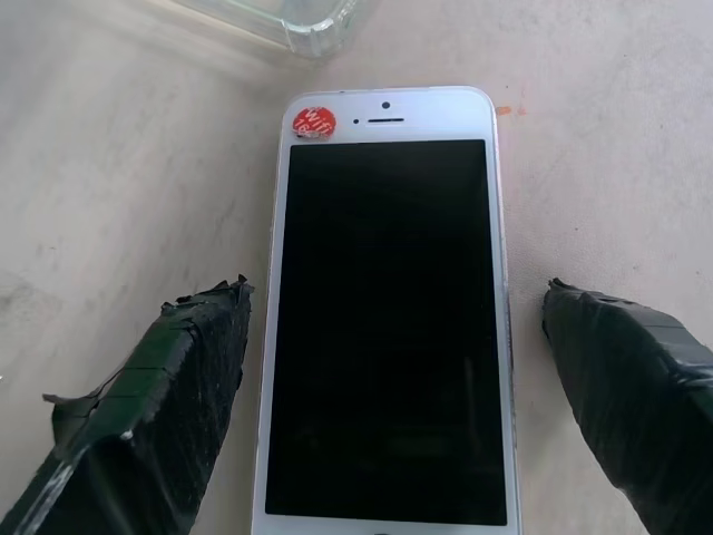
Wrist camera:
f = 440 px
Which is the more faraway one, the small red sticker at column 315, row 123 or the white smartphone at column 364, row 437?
The small red sticker.
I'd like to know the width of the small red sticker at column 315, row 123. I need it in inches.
0.4in.
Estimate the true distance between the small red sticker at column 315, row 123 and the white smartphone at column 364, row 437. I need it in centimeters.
7.8cm.
